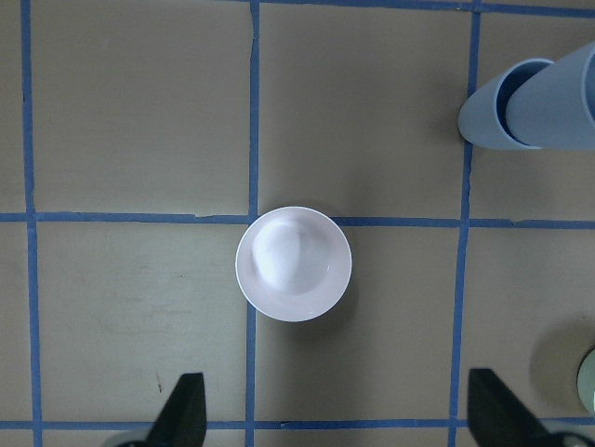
Measured from the camera, the surface at x=469, y=250 is 50.9 cm away.
The surface at x=231, y=36 and the surface at x=104, y=63 are 13.7 cm apart.
Going straight from the surface at x=469, y=250 to the surface at x=106, y=211 covers 41.7 cm.
In camera coordinates, the surface at x=231, y=36 has a depth of 46.5 cm.
The surface at x=104, y=63 has a depth from the camera of 46.2 cm.
A straight line from the surface at x=265, y=208 to the surface at x=278, y=345 would be 16.3 cm long.
